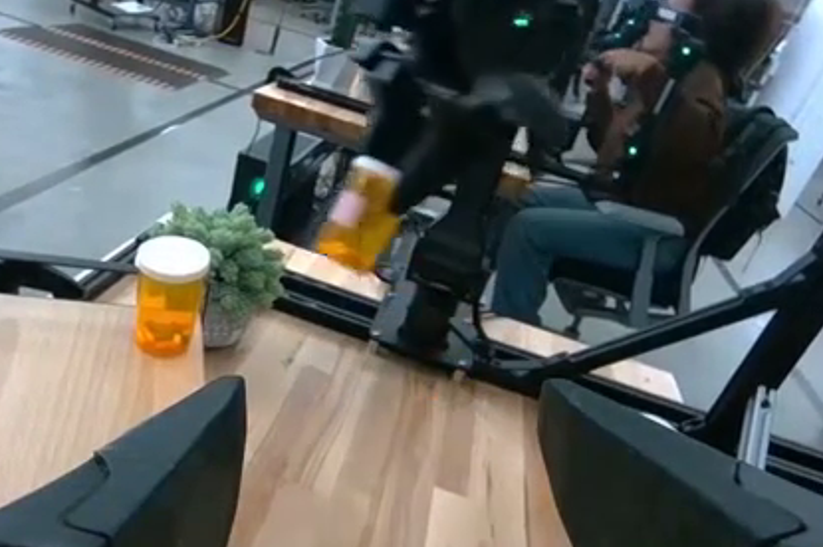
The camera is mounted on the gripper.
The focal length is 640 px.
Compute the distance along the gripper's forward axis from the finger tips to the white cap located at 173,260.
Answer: 29.4cm
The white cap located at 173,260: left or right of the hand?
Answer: left
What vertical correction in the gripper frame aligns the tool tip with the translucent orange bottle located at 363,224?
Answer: down by 3.2cm
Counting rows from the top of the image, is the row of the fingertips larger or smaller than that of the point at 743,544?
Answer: smaller
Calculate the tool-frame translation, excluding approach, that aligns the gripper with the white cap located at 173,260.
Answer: left by 12.1cm, down by 6.1cm
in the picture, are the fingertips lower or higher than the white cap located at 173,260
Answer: lower
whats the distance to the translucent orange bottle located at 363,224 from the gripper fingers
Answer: 27.1cm
